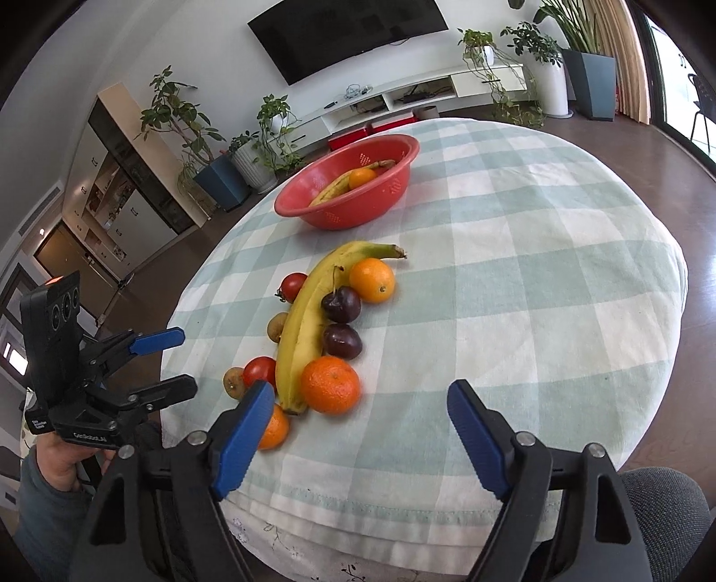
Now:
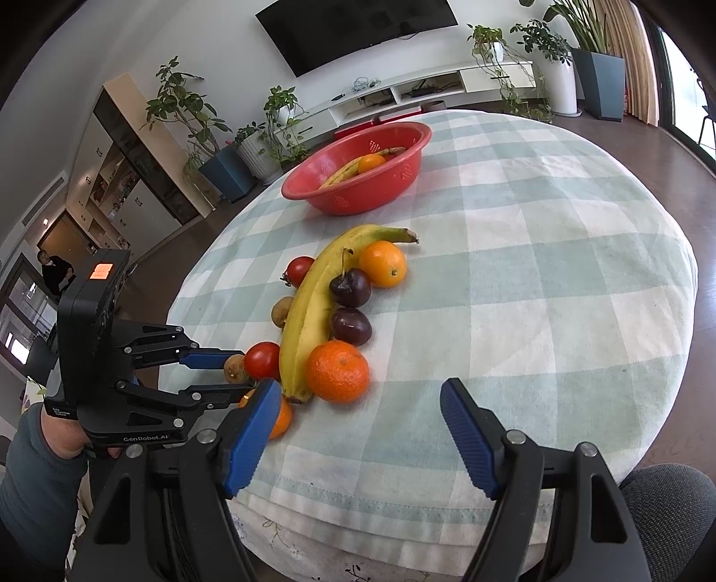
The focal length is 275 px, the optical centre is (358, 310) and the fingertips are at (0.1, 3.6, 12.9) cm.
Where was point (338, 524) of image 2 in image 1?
[334, 526]
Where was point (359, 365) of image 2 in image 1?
[350, 379]
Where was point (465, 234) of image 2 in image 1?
[452, 247]
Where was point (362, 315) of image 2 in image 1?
[353, 331]
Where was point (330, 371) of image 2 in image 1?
[322, 385]
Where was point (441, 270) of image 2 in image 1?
[429, 284]
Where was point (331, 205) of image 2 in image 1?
[322, 221]
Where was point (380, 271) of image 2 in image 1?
[369, 287]
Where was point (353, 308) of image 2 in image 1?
[344, 324]
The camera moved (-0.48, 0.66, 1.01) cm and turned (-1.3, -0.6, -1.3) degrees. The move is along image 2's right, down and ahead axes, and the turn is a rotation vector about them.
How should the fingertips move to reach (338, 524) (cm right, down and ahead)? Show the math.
Match in image 1: (334, 526)
Lens distortion: too large to triangulate
Estimated depth ≈ 11.7 cm
Right of the camera ≈ -1.1 cm
Down from the camera ≈ 11.7 cm
From the fingertips = (right, down, depth) - fingertips = (-1.1, 11.7, 11.7) - (0.1, 3.6, 12.9) = (-1.2, 8.1, -1.2) cm
If I closed now, would that point be between the fingertips? no
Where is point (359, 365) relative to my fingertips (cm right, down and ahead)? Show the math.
Match in image 1: (350, 379)
Lens distortion: small
Corrected for the turn = (350, 379) rotated by (1.3, 0.6, 1.3) degrees = (351, 372)
Parallax in x = 351 - 359 = -8 px, too small to triangulate
Estimated depth ≈ 16.0 cm
Right of the camera = (x - centre x) × depth / focal length = (359 - 358) × 16.0 / 275 = 0.1 cm
Down from the camera = (y - centre y) × depth / focal length = (365 - 310) × 16.0 / 275 = 3.2 cm
From the fingertips = (right, down, depth) - fingertips = (0.1, 3.2, 16.0) - (0.1, 3.6, 12.9) = (0.0, -0.4, 3.1) cm
If I closed now, would that point be between the fingertips? no
